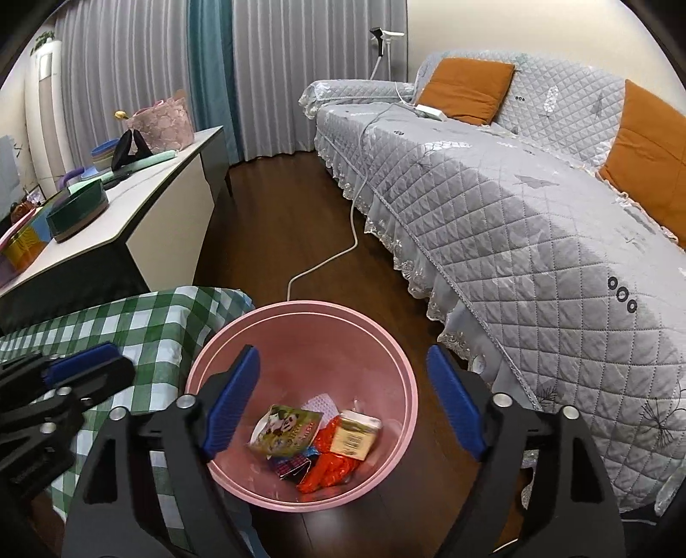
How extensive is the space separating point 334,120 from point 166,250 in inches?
36.39

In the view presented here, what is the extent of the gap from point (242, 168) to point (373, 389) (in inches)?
76.16

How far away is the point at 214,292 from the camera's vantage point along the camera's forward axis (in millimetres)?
377

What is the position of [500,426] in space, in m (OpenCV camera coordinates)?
(0.048, 0.044, 0.061)

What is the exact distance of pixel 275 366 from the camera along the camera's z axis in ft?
1.197

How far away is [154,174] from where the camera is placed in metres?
0.455

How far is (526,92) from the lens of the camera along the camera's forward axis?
0.667 metres

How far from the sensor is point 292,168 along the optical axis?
1667 millimetres

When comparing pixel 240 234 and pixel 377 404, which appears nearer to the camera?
pixel 377 404

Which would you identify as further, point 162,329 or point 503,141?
point 503,141

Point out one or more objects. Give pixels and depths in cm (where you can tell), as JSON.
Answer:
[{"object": "grey quilted sofa", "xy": [515, 215], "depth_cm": 29.7}, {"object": "white cable", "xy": [326, 262]}, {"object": "pink bin", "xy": [300, 306], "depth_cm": 33.6}, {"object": "sideboard", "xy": [142, 215], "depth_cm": 31.5}, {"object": "red wrapper", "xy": [330, 468], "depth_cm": 30.7}, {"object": "green cartoon packet", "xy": [287, 429], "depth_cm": 33.1}]

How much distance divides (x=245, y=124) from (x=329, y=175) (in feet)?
2.954

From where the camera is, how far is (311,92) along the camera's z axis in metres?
1.284

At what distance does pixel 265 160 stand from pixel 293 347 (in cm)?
192.8

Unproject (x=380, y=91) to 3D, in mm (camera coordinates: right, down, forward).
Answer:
(238, -1186, 1319)

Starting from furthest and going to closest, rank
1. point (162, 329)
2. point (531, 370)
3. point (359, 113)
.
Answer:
point (359, 113)
point (531, 370)
point (162, 329)

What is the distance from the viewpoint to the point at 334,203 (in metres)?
1.199

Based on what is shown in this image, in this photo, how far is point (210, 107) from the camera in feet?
4.693
